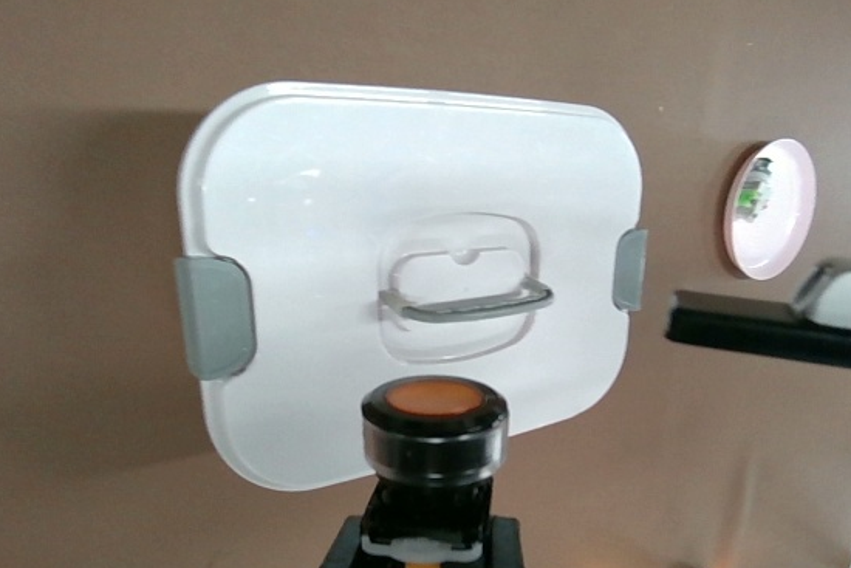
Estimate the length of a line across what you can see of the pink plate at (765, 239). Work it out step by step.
Actual size ≈ 18.2 cm
Edges: (748, 275), (793, 140)
Size in pixels = √((793 − 748)² + (275 − 140)²) = 142 px
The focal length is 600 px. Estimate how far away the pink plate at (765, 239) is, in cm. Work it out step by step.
Distance = focal length × actual size / size in pixels = 600 × 18.2 / 142 = 76.9 cm
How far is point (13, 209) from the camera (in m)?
0.378
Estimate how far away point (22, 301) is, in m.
0.393
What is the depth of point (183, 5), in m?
0.399
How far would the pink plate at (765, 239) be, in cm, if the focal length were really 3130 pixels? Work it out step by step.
Distance = focal length × actual size / size in pixels = 3130 × 18.2 / 142 = 401.2 cm
